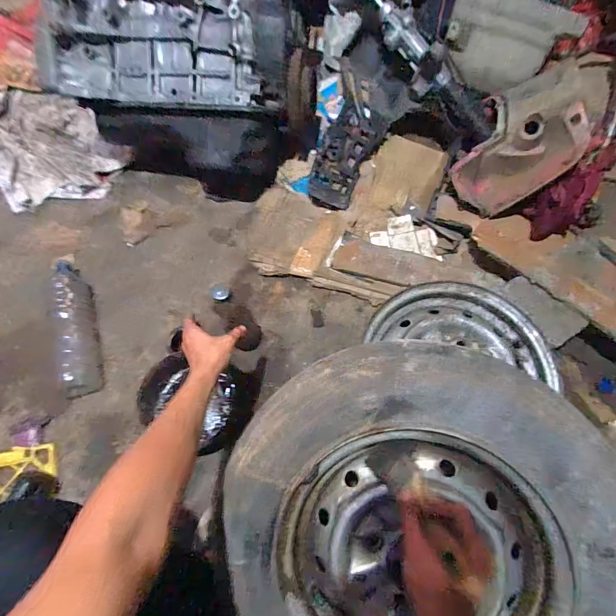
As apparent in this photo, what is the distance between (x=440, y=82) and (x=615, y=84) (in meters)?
0.39

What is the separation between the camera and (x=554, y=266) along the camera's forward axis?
771 millimetres

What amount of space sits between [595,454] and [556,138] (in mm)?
722

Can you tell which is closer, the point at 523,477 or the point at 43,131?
the point at 523,477

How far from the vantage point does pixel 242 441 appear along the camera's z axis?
0.48 metres

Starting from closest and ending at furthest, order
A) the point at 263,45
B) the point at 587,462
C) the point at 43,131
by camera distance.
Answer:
the point at 587,462 → the point at 263,45 → the point at 43,131

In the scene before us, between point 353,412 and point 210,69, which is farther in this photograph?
point 210,69

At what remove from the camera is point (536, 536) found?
0.41 meters

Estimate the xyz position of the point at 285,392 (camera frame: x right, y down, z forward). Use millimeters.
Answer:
(-30, 117, 479)

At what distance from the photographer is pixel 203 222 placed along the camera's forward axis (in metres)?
0.95

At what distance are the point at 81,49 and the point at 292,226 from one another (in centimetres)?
55.9

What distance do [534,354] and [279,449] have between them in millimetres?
512

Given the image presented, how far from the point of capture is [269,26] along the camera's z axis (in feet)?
2.48

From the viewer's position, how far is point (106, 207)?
0.97 m

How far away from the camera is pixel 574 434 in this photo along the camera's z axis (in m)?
0.39

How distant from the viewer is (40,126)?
1.06m

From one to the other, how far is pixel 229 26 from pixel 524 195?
0.75 m

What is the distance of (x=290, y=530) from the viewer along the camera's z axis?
0.46 meters

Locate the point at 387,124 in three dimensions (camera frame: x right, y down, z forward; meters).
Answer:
(0.216, -0.493, 0.980)

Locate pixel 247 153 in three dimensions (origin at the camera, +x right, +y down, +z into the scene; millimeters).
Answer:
(-145, -370, 879)

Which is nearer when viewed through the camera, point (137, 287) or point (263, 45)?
point (263, 45)

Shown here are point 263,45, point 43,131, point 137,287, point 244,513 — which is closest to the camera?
point 244,513

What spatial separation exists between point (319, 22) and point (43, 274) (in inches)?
38.92
